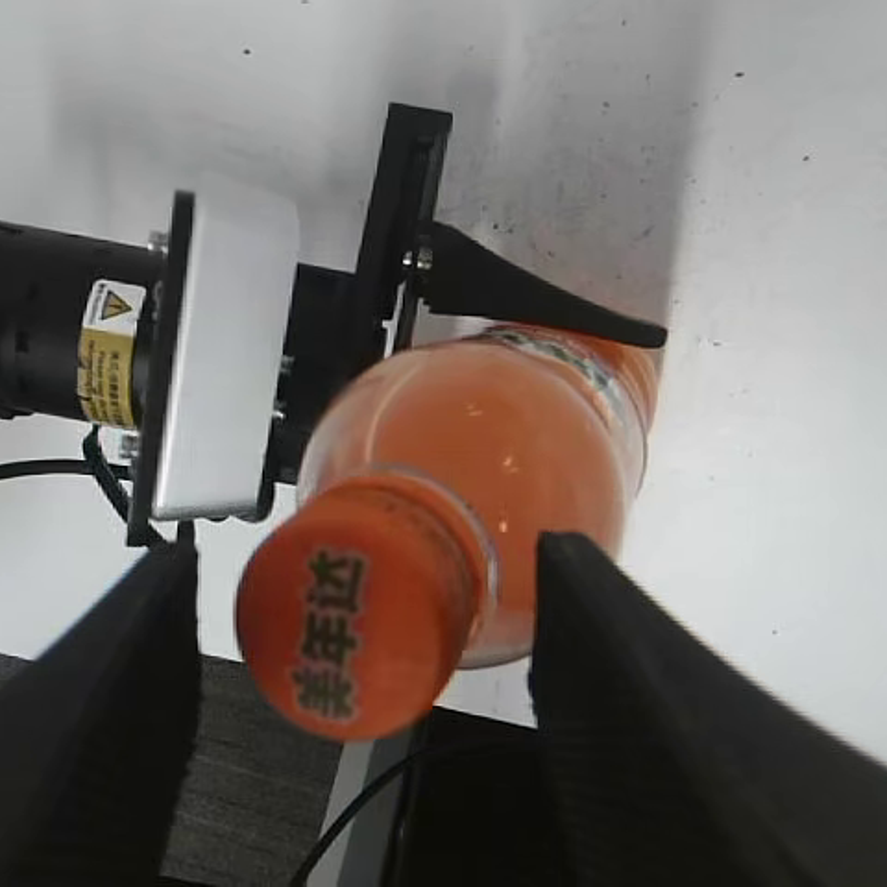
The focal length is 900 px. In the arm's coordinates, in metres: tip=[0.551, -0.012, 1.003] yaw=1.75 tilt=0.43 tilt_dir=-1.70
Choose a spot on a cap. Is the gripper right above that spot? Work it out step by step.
Cap: pixel (359, 629)
Where the gripper would land: (368, 600)
Error right in the image ≈ 0.004 m
Error up in the image ≈ 0.003 m
Image right, in the arm's axes = (cos(yaw), sin(yaw)) = (cos(1.75), sin(1.75)) = (-0.178, 0.984)
Image up, in the arm's axes = (-sin(yaw), cos(yaw)) = (-0.984, -0.178)
Move = error right × image right + error up × image up = 0.004 × (-0.178, 0.984) + 0.003 × (-0.984, -0.178) = (-0.004, 0.003) m
Target = tip + move = (0.551, -0.012) + (-0.004, 0.003) = (0.547, -0.009) m
Distance to move = √((-0.004)² + 0.003²) = 0.005 m
Lined up (within 0.02 m)? 0.005 < 0.02, so yes
